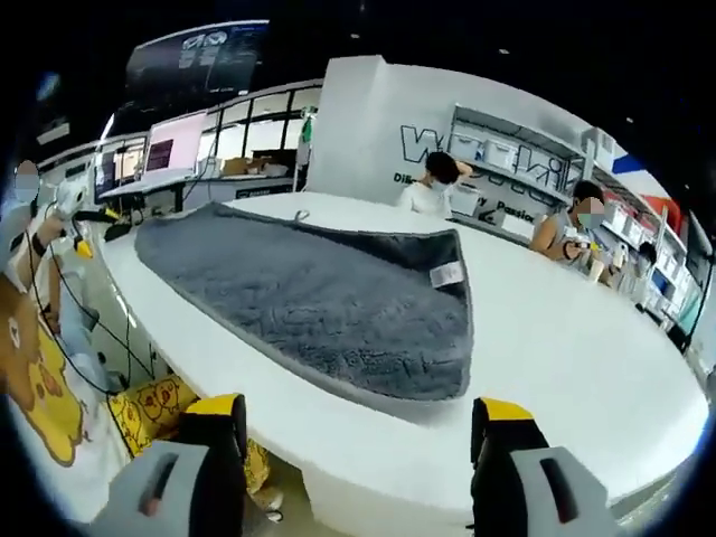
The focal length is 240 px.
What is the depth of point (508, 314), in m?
0.323
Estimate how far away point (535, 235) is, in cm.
118.4
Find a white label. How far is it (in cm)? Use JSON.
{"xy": [445, 275], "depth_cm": 34.4}
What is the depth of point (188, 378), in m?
0.148
